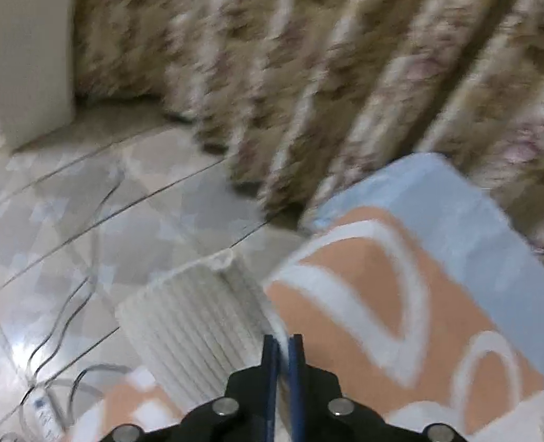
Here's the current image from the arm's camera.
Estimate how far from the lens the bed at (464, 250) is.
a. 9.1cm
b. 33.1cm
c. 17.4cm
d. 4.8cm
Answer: b.
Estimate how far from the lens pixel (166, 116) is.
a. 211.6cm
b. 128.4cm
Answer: b.
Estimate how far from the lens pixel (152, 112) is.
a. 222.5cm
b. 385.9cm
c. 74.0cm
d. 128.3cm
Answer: d.
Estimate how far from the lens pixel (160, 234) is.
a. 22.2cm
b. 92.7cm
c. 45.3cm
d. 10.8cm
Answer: b.
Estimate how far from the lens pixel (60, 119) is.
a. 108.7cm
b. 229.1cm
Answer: a.
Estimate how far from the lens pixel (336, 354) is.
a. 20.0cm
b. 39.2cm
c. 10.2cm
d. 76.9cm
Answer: a.
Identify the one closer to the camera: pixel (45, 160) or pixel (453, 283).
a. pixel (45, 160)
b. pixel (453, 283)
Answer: b.
